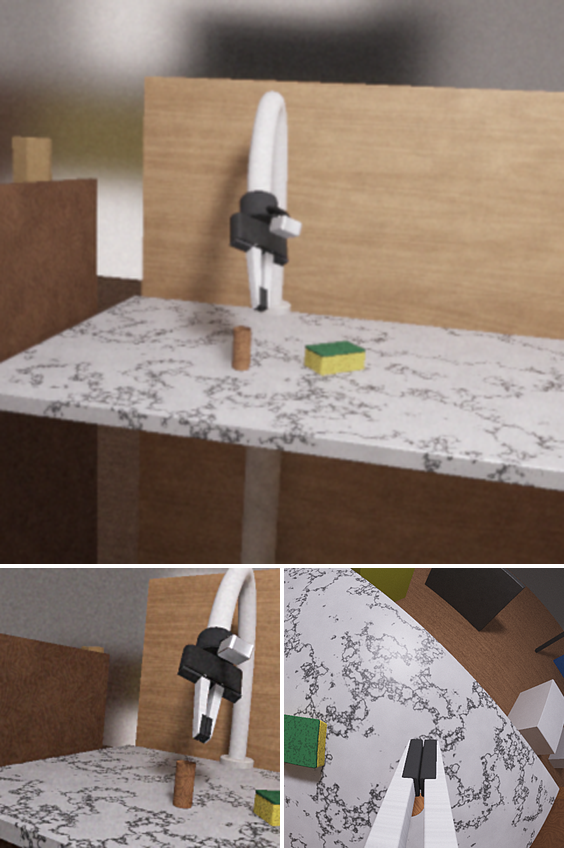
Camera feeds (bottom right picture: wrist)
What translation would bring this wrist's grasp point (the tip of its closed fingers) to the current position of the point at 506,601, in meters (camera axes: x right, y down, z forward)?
(0.702, -0.975, 0.972)

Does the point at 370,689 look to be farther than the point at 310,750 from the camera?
Yes

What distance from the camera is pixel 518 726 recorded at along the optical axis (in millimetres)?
1127

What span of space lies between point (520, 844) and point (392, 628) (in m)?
0.57

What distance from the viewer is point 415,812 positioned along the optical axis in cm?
15.6

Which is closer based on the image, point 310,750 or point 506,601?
point 310,750

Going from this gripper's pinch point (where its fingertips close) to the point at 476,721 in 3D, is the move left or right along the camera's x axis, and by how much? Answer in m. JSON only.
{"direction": "right", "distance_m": 0.097}

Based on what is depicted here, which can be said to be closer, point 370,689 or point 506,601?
point 370,689

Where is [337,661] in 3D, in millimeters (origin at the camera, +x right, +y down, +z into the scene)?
(-144, -76, 242)

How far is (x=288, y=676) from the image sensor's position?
211 millimetres

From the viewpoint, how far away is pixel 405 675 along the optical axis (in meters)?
0.27

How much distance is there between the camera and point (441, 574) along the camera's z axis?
50.96 inches

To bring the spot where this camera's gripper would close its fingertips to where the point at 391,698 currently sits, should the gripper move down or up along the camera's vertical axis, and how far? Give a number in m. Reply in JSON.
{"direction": "up", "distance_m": 0.047}

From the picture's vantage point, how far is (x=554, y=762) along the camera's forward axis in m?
1.42

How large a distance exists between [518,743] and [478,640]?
1.48m

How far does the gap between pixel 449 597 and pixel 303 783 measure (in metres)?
1.88

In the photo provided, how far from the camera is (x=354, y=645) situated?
0.26 m

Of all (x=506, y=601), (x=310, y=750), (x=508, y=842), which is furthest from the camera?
(x=506, y=601)

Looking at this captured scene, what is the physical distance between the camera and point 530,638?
191.4 cm

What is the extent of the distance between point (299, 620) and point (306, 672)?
0.13 metres

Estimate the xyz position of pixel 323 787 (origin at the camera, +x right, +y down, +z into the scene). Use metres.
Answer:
(-0.151, 0.116, 0.194)

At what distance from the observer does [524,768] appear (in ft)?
0.99

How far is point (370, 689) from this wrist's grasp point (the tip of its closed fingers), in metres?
0.16

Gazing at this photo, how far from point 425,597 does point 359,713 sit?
1.71 metres

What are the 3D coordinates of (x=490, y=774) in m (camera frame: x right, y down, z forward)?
(0.122, 0.125, 0.274)

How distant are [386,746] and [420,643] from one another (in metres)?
0.20

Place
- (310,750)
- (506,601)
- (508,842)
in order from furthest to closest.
1. (506,601)
2. (508,842)
3. (310,750)
